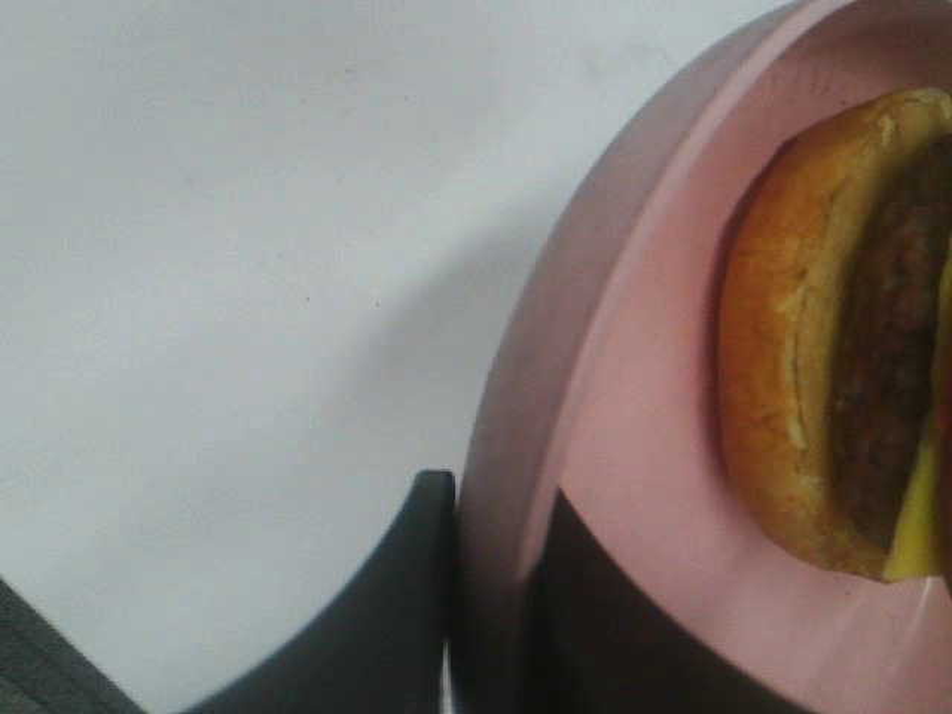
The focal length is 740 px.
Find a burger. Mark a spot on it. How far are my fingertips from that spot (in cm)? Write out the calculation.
Where the fingertips would meet: at (477, 522), depth ≈ 12.0 cm
Burger: at (833, 344), depth ≈ 13.2 cm
Ahead = object depth - fingertip depth = 13.2 - 12.0 = 1.2 cm
Right of the fingertips ≈ 6.3 cm
Down from the fingertips ≈ -2.9 cm
Straight-line distance = √(ahead² + right² + down²) = √(1.2² + 6.3² + (-2.9)²) = 7.0 cm
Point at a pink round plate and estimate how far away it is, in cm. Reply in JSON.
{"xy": [624, 372], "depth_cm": 13.9}
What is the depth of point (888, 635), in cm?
18.5
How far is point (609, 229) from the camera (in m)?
0.094
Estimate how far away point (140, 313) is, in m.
0.245
